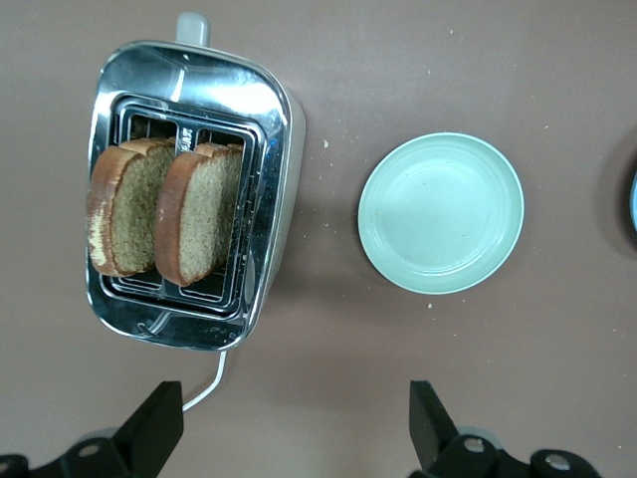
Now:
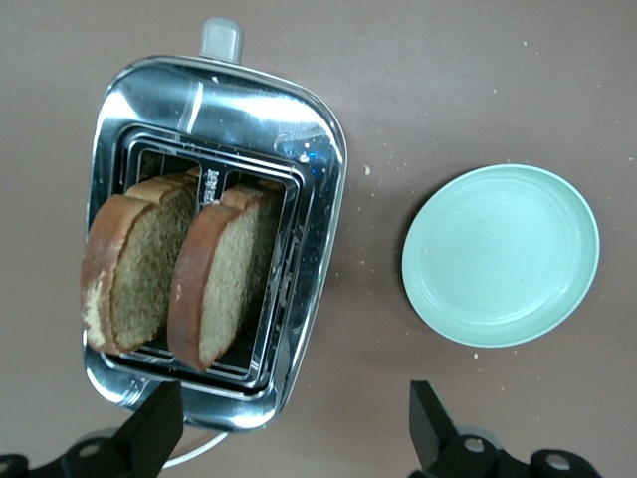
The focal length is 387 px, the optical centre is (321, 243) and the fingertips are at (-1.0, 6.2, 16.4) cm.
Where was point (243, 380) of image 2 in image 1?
[217, 303]
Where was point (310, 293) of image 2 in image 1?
[268, 226]
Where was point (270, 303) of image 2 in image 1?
[236, 235]
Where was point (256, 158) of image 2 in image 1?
[220, 119]
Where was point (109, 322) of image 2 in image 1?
[109, 243]
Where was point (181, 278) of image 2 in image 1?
[163, 204]
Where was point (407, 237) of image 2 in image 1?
[362, 199]
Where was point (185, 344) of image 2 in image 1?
[168, 258]
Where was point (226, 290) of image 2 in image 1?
[200, 221]
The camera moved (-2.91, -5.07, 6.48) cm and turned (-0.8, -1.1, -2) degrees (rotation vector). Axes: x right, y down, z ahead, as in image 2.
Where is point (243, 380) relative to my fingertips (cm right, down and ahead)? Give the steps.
Match in image 1: (217, 303)
Lens distortion: small
Corrected for the turn = (217, 303) rotated by (0.8, 1.1, 2) degrees = (223, 294)
Parallax in y = 294 - 380 = -86 px
Pixels from centre = 294 - 243 = 51 px
Depth = (focal length * move down - pixels from centre * move ahead) / parallax = (387 * (-5.07) - 51 * 6.48) / (-86) = (-1962.09 - 330.48) / (-86) = -2292.57 / (-86) = 26.7 cm
Right of the camera = (x - centre x) * depth / focal length = (243 - 321) * 26.7 / 387 = -5.4 cm
Down from the camera = (y - centre y) * depth / focal length = (380 - 243) * 26.7 / 387 = 9.5 cm
From the fingertips = (right, down, depth) - fingertips = (-5.4, 9.5, 26.7) - (-1.0, 6.2, 16.4) = (-4.4, 3.3, 10.3) cm
If I closed now, would that point be between the fingertips? no
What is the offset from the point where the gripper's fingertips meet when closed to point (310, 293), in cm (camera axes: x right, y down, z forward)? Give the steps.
Match in image 1: (268, 226)
Lens distortion: small
Corrected for the turn = (268, 226) rotated by (0.8, 1.1, 2) degrees = (276, 219)
Parallax in y = 219 - 293 = -74 px
Pixels from centre = 219 - 243 = -24 px
Depth = (focal length * move down - pixels from centre * move ahead) / parallax = (387 * (-5.07) - (-24) * 6.48) / (-74) = (-1962.09 - (-155.52)) / (-74) = -1806.57 / (-74) = 24.4 cm
Right of the camera = (x - centre x) * depth / focal length = (310 - 321) * 24.4 / 387 = -0.7 cm
Down from the camera = (y - centre y) * depth / focal length = (293 - 243) * 24.4 / 387 = 3.2 cm
From the fingertips = (right, down, depth) - fingertips = (-0.7, 3.2, 24.4) - (-1.0, 6.2, 16.4) = (0.3, -3.0, 8.0) cm
If I closed now, would that point be between the fingertips? no
